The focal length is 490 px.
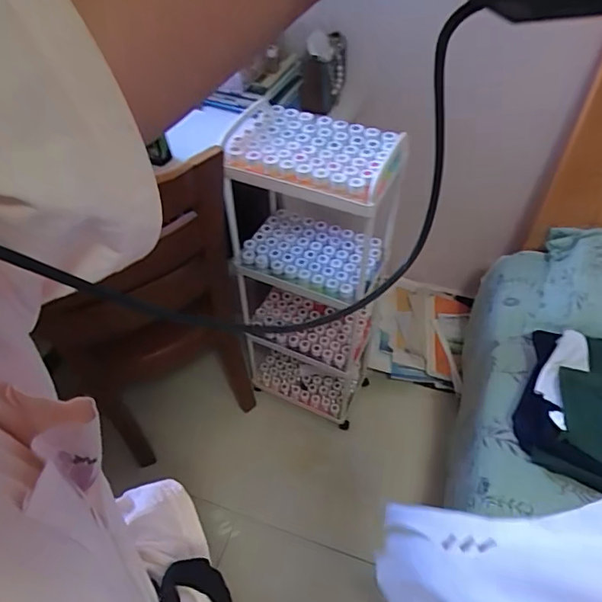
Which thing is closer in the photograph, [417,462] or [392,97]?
[392,97]

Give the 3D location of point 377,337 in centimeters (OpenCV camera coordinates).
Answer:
(23.7, 11.5, 151.9)

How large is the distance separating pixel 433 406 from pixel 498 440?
52.4cm

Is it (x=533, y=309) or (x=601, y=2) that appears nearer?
(x=601, y=2)

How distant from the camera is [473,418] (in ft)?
3.76

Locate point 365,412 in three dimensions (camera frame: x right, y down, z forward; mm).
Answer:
(198, 344, 1510)

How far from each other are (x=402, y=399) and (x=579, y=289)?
65.0cm

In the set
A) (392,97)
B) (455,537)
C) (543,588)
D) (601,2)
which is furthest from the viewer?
(392,97)

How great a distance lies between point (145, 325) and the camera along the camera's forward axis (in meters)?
1.03

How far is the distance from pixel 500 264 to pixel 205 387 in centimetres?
93.0

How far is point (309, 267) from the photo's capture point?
107.0cm

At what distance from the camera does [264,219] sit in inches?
45.02

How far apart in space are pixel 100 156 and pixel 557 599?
1.452ft

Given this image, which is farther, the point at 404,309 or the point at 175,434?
the point at 404,309

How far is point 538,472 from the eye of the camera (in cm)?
94.2

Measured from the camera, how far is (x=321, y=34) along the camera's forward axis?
1045 mm

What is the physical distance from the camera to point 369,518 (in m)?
1.26

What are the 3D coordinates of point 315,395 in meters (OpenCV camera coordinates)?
(0.042, 0.278, 1.447)

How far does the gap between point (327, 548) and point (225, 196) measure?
93.0cm

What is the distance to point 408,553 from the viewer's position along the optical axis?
0.76 m

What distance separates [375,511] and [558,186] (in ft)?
3.03

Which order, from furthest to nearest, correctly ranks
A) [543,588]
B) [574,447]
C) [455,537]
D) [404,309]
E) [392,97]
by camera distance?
[404,309], [392,97], [574,447], [455,537], [543,588]

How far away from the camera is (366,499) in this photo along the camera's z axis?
49.84 inches
